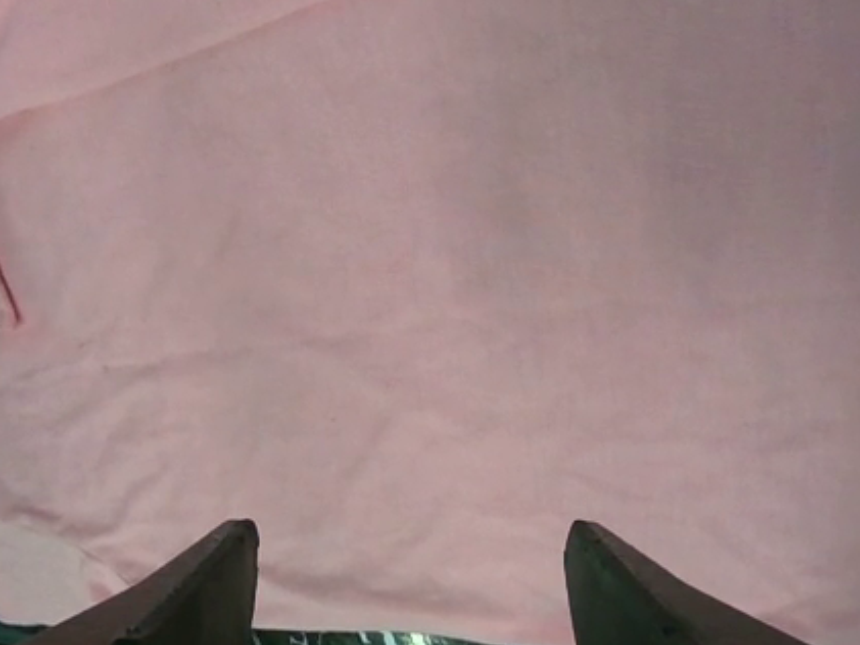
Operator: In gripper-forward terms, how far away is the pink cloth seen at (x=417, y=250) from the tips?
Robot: 11 cm
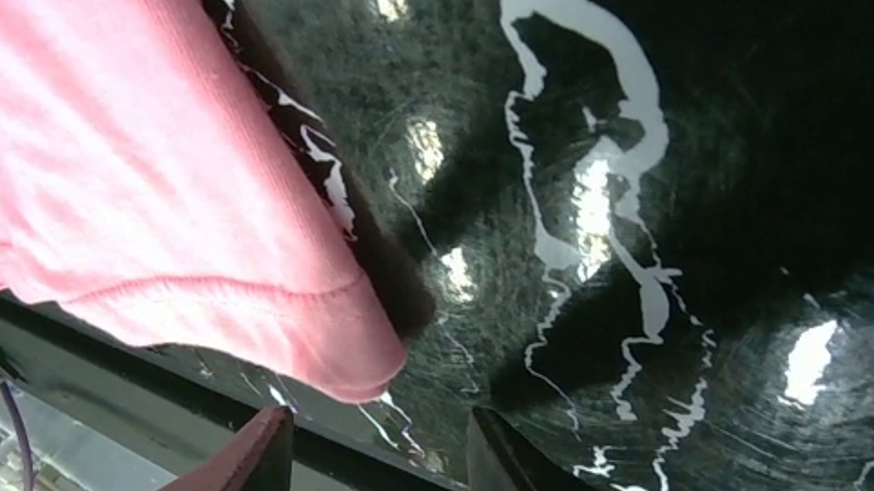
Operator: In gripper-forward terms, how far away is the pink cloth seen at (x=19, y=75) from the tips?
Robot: 4 cm
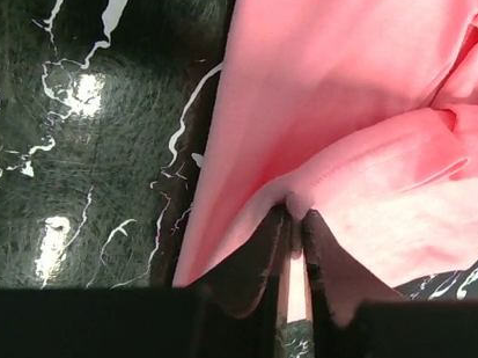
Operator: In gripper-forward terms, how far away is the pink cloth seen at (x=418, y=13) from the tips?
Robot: 8 cm
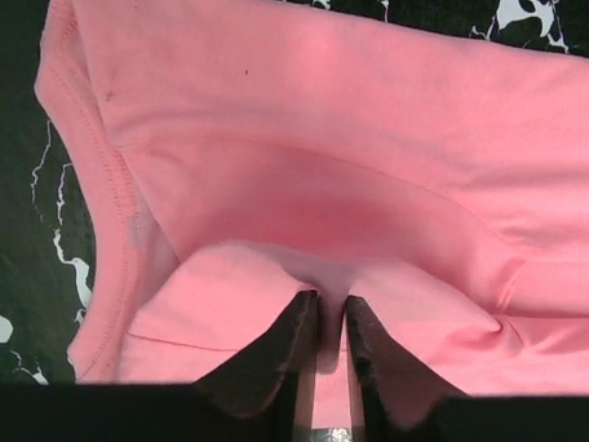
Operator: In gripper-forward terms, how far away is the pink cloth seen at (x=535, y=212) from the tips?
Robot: 10 cm
